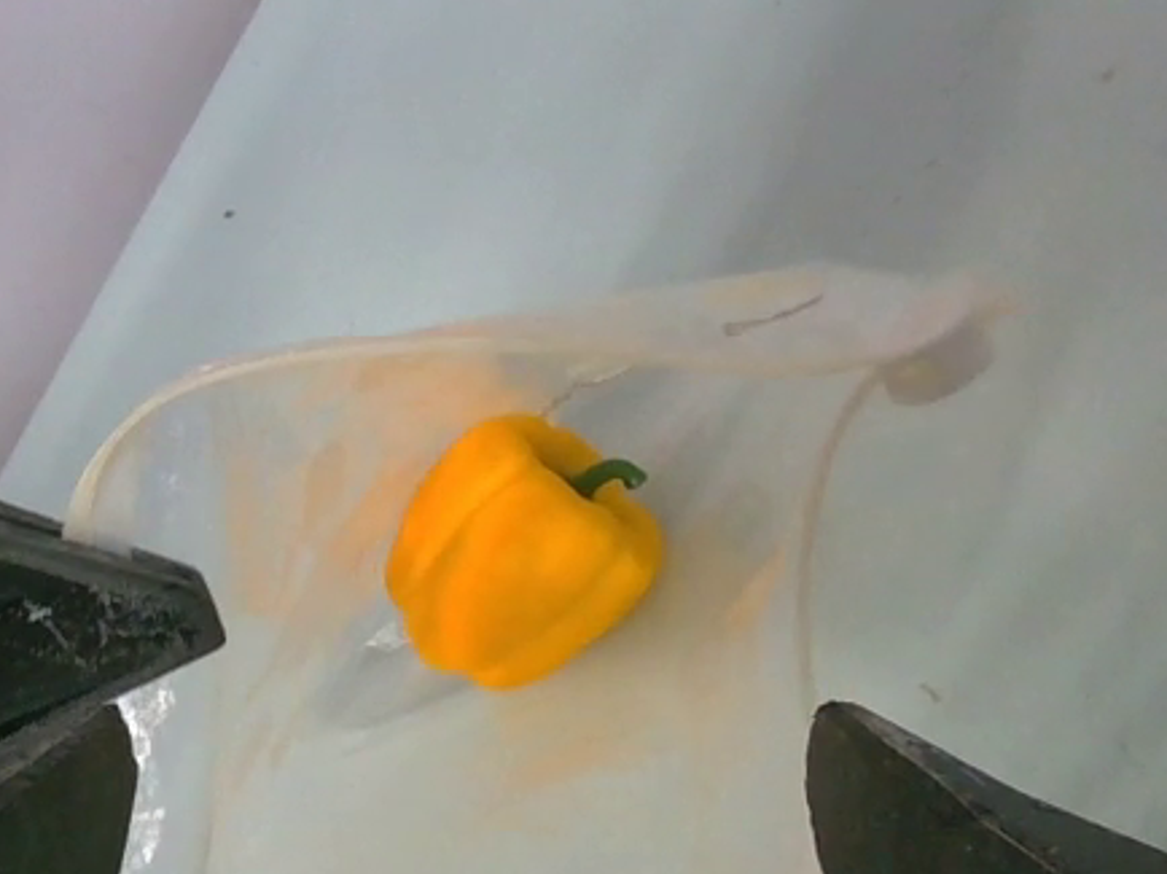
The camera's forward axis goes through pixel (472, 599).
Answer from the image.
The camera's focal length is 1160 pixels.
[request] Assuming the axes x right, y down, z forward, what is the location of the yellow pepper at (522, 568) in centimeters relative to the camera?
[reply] (1.5, -0.9, 35.0)
